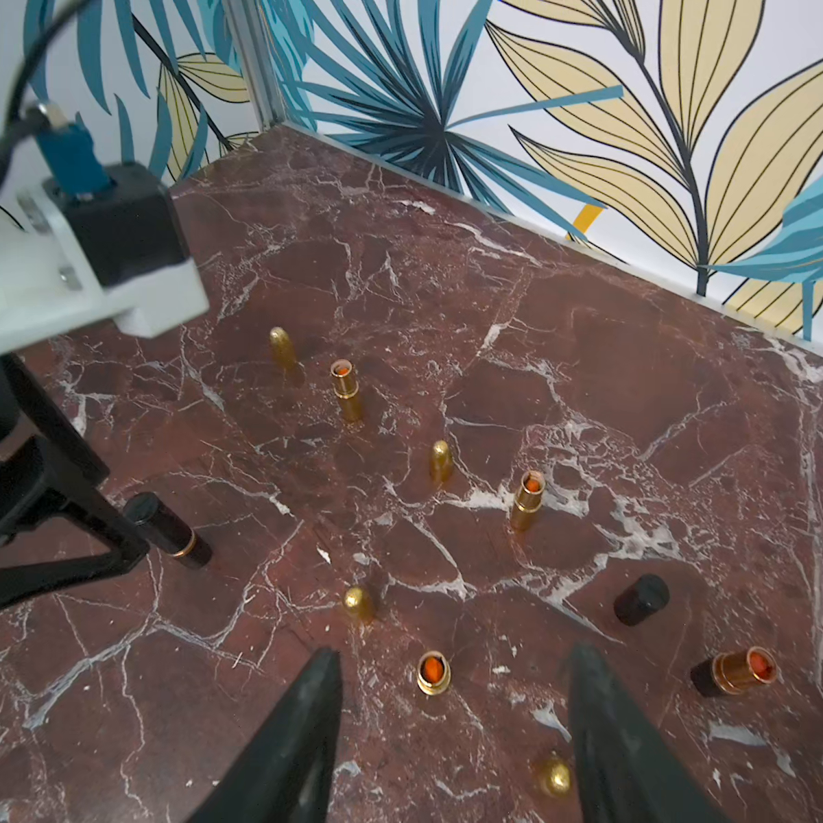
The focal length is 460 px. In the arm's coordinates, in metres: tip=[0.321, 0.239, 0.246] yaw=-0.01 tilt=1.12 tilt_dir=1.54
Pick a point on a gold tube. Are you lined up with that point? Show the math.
Gold tube: at (529, 492)
Spot straight below the gripper: (439, 750)
Error right in the image: about 0.056 m
Error up in the image: about 0.129 m
Image right, in the arm's axes = (cos(yaw), sin(yaw)) = (cos(-0.01), sin(-0.01)) = (1.000, -0.010)
Image up, in the arm's axes = (-sin(yaw), cos(yaw)) = (0.010, 1.000)
Move = error right * image right + error up * image up = 0.056 * (1.000, -0.010) + 0.129 * (0.010, 1.000) = (0.057, 0.128) m
Goal = tip + move = (0.321, 0.239) + (0.057, 0.128) = (0.378, 0.367) m
Distance to move = sqrt(0.057^2 + 0.128^2) = 0.140 m
Lined up (within 0.02 m)? 0.140 >= 0.02, so no
